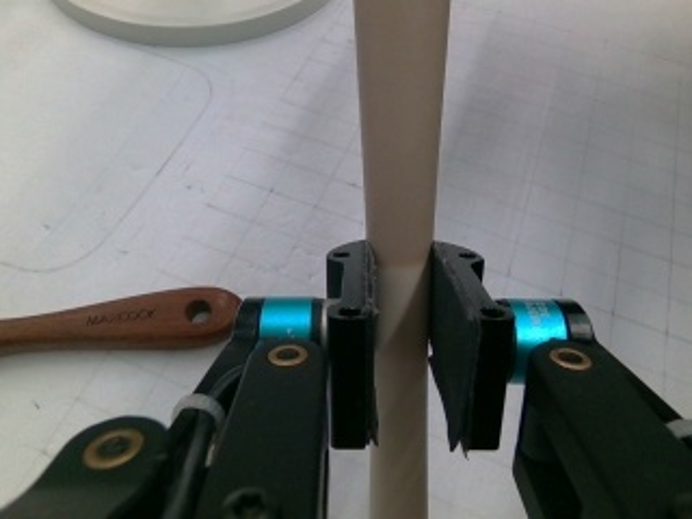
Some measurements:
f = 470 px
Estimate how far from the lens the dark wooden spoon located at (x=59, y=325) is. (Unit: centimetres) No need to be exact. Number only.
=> 18
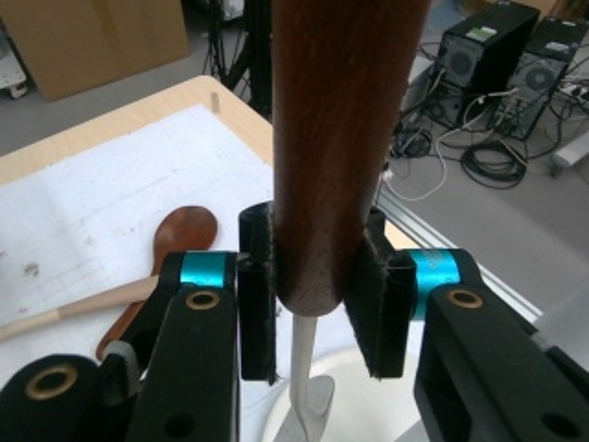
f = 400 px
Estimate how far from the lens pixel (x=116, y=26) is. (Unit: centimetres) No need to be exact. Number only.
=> 170
